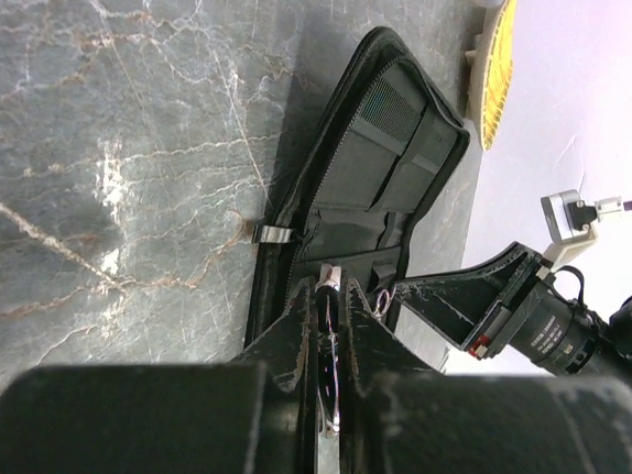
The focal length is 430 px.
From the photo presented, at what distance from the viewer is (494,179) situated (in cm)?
76.2

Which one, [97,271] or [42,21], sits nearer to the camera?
[42,21]

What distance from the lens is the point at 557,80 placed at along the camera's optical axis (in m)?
0.705

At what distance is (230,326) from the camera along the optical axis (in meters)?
0.200

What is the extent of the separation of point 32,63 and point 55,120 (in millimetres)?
14

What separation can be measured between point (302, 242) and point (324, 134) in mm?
58

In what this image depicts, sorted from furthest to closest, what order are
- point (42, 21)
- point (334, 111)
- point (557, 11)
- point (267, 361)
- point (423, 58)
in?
point (557, 11), point (423, 58), point (334, 111), point (42, 21), point (267, 361)

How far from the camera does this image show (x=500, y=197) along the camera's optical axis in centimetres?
76.1

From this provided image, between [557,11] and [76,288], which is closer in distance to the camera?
[76,288]

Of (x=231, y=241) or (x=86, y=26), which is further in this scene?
(x=231, y=241)

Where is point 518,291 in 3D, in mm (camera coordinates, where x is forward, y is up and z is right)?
(333, -44, 160)

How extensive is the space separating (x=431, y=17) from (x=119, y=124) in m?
0.316

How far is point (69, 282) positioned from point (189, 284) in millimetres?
50

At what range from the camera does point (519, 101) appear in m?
0.733

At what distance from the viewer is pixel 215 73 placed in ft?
0.527

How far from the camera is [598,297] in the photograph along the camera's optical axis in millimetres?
708

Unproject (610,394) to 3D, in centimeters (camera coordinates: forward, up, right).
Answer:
(3.2, -1.2, 2.3)

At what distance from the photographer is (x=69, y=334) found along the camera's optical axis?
13.1cm

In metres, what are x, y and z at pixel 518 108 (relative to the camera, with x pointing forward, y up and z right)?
(0.735, 0.225, 0.353)

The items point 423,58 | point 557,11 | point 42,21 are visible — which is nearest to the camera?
point 42,21

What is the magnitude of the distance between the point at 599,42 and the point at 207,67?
30.05 inches

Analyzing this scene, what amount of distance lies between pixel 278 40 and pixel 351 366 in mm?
158

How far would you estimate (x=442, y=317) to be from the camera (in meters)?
0.359
